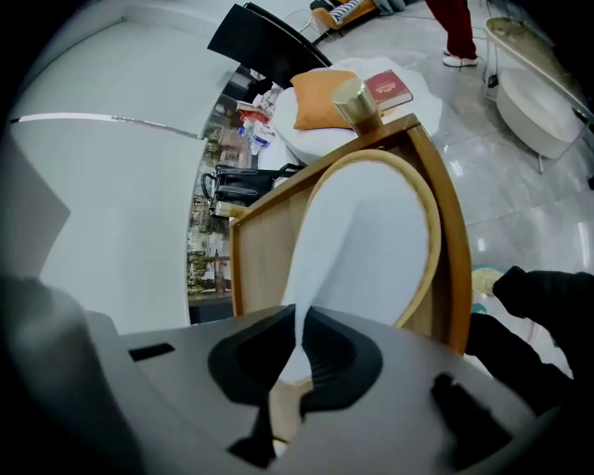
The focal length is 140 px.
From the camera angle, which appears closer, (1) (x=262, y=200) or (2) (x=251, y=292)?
(1) (x=262, y=200)

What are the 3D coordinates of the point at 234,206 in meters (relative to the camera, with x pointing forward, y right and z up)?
(0.227, -0.113, 0.053)

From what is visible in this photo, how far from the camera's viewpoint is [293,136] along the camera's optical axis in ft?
1.828

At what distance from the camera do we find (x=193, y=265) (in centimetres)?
71.3

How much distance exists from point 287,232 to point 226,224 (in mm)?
865

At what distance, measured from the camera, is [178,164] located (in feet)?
1.525

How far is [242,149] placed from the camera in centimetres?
103.2

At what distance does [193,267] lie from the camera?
0.708m

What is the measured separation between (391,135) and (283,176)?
617 millimetres

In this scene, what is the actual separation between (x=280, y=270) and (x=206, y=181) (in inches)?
23.87

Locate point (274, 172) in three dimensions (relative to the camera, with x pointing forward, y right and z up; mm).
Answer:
(617, -119, 306)

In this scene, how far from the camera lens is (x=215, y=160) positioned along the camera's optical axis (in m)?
0.916

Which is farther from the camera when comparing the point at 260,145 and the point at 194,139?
the point at 260,145

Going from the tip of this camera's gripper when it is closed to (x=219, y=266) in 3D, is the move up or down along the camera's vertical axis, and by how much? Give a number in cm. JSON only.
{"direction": "down", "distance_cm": 13.5}

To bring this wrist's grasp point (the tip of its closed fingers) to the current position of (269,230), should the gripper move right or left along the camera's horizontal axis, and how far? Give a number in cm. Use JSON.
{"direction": "left", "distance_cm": 3.4}

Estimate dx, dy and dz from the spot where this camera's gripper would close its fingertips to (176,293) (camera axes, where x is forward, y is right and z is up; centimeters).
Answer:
(29.3, -44.7, -15.6)

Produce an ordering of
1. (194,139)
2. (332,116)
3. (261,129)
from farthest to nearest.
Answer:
(261,129), (194,139), (332,116)

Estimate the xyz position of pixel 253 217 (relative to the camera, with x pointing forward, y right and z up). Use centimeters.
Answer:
(21.1, -7.1, 3.1)

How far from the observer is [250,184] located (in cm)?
59.0

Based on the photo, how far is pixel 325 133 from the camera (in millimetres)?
495

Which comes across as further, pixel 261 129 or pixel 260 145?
pixel 260 145

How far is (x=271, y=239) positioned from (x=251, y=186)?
497mm

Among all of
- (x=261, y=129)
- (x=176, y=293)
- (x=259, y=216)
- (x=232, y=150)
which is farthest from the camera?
(x=232, y=150)

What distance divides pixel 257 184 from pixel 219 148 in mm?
724

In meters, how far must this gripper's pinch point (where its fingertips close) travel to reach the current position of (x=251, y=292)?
0.133

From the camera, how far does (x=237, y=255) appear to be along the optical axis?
0.803ft

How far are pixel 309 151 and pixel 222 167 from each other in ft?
1.317
